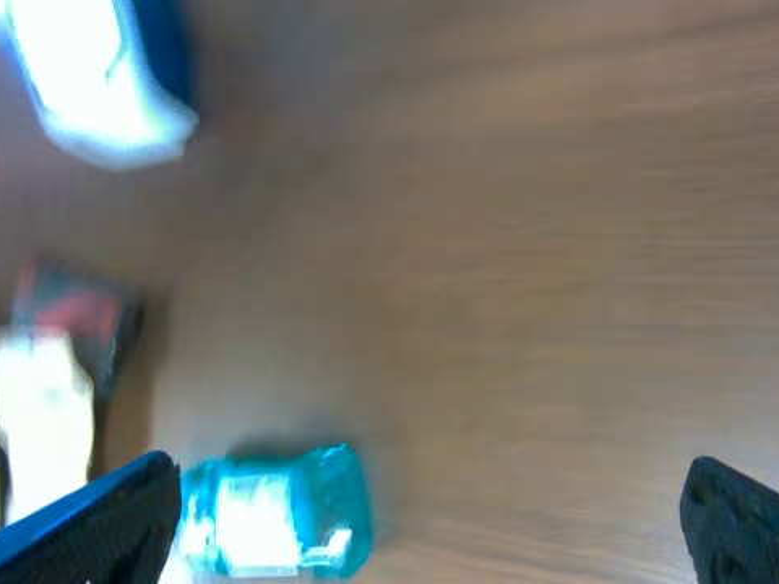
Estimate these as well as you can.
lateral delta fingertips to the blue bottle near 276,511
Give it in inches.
left by 3.7

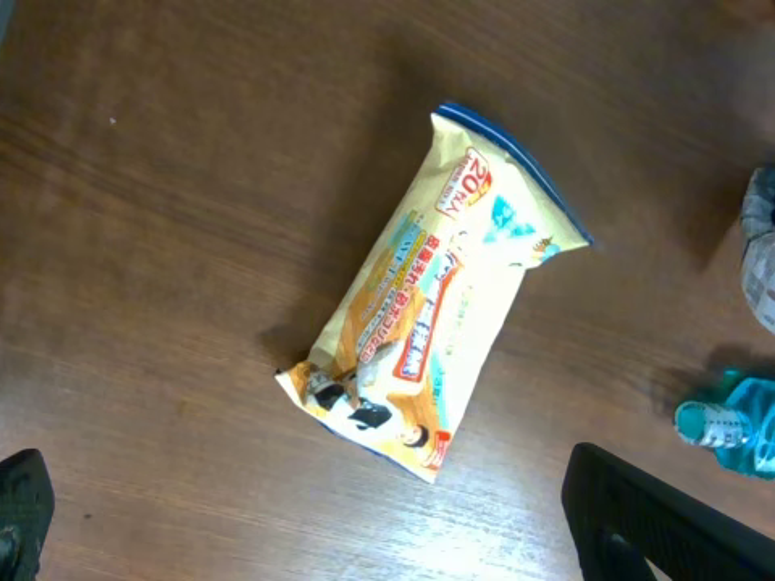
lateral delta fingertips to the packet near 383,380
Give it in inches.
right by 1.6

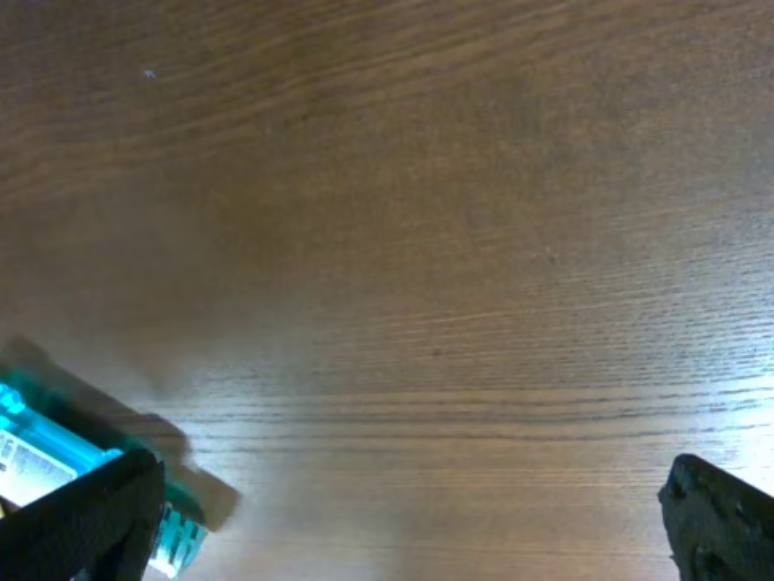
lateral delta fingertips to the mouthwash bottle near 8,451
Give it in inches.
left by 9.5

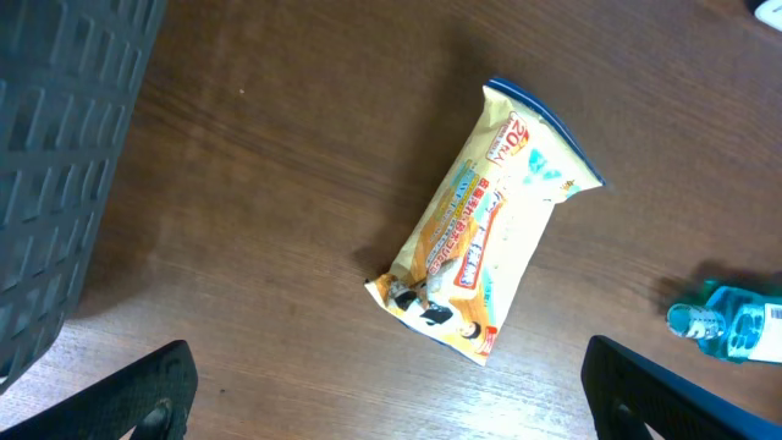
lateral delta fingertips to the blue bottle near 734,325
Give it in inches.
right by 12.6

